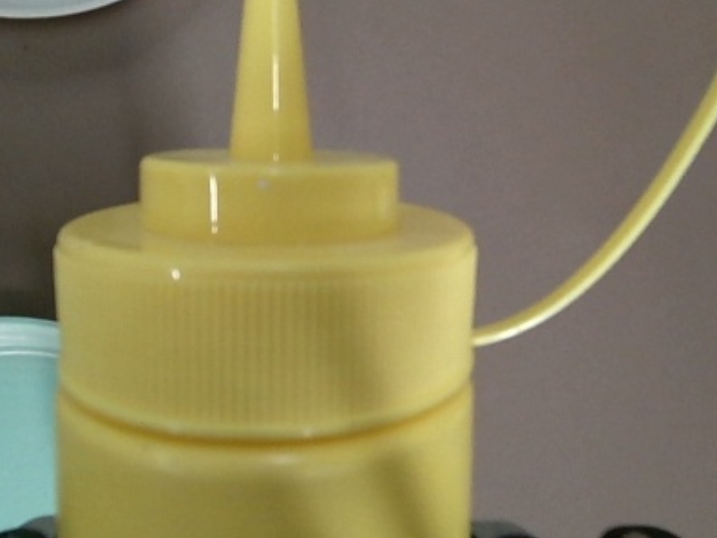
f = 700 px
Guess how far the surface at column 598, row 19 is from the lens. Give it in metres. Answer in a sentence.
The distance between the lens and the surface at column 598, row 19 is 0.362 m.

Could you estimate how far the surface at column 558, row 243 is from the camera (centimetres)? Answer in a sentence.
Looking through the camera, the surface at column 558, row 243 is about 37.2 cm away.

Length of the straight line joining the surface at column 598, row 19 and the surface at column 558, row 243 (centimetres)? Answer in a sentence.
The Euclidean distance from the surface at column 598, row 19 to the surface at column 558, row 243 measures 12.0 cm.

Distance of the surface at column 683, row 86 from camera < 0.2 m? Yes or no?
no

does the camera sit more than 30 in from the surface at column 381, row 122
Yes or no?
no

